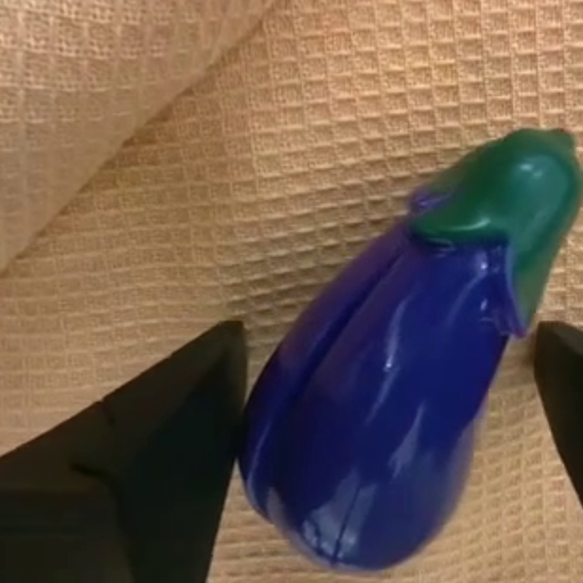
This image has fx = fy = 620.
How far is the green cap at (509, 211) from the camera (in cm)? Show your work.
Actual size ≈ 2.1 cm
Opposite edges: (435, 178), (564, 236)
Apparent size = √((564 - 435)² + (236 - 178)²) = 141 px
Depth = focal length · actual size / apparent size = 620 · 2.1 / 141 = 9.2 cm
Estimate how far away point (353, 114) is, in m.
0.104
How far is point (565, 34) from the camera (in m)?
0.102
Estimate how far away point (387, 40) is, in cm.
10.2
